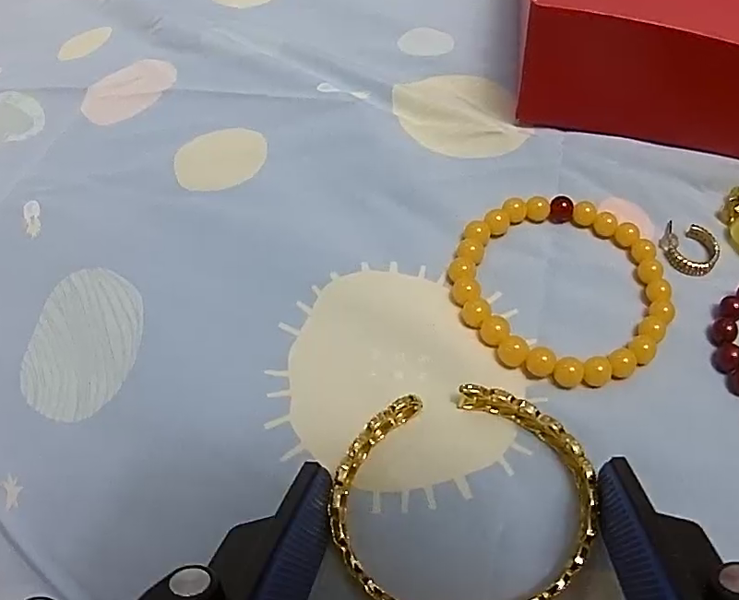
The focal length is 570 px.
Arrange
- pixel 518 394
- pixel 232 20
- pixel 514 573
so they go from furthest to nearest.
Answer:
pixel 232 20 > pixel 518 394 > pixel 514 573

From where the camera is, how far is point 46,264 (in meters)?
0.170

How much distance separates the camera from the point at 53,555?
0.381 ft

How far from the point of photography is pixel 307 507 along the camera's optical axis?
0.105m

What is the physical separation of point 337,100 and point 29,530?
17.5cm

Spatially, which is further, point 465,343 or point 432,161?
point 432,161

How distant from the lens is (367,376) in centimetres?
13.9

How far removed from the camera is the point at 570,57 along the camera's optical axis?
16.2cm

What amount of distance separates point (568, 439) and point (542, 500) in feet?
0.052

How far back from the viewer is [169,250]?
0.168 meters

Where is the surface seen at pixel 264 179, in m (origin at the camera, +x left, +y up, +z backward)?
(0.035, 0.039, -0.182)

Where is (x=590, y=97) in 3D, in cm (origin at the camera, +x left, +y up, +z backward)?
(-7.2, 6.9, -17.2)

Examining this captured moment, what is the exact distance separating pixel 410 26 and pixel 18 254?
0.613ft

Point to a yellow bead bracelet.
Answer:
(566,375)

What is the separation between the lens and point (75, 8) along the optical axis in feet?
0.986

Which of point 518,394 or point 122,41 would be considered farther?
point 122,41

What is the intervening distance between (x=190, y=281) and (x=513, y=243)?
94 mm

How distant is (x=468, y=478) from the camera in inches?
4.82
